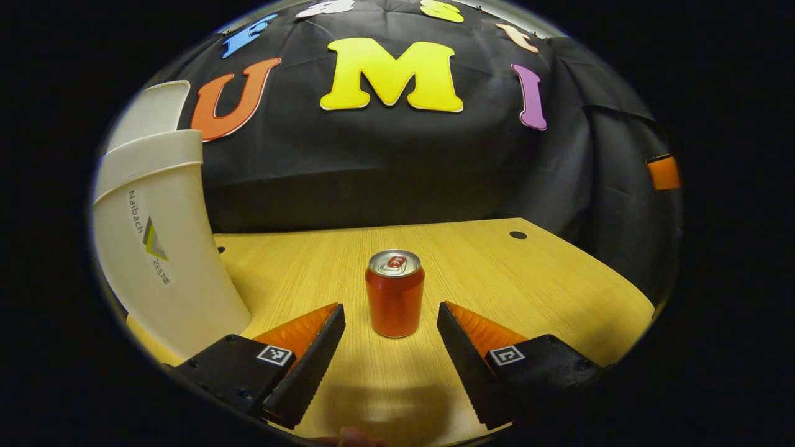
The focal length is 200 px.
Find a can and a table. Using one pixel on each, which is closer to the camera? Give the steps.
Can: at (395, 294), depth ≈ 17.0 cm
Table: at (533, 280), depth ≈ 29.8 cm
Compare the depths: 17.0 < 29.8
Answer: can
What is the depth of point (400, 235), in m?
0.495
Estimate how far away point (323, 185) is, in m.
0.444
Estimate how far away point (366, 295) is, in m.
0.281
